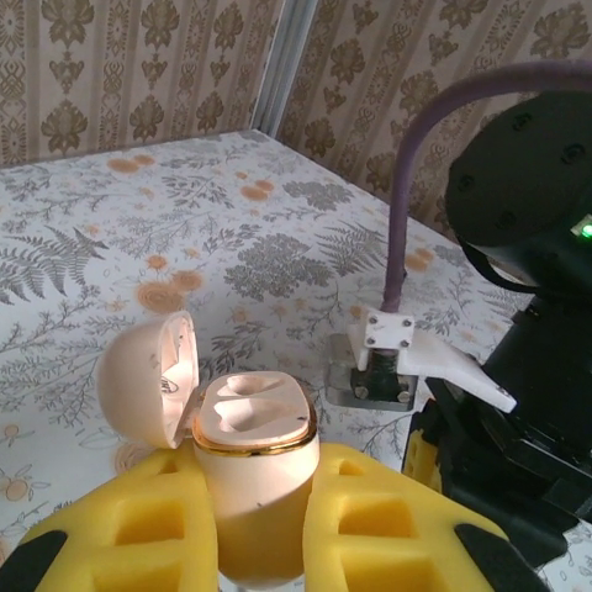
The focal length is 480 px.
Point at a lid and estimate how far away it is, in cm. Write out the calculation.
Location: (149, 373)
Edge pixels: (148, 322), (148, 443)
Size in pixels = 443 - 322 = 121 px
Real size ~ 2.0 cm
Depth = focal length * real size / size in pixels = 480 * 2.0 / 121 = 7.9 cm
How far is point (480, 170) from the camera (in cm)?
18.0
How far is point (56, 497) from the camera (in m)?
0.288
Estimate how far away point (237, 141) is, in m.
0.823
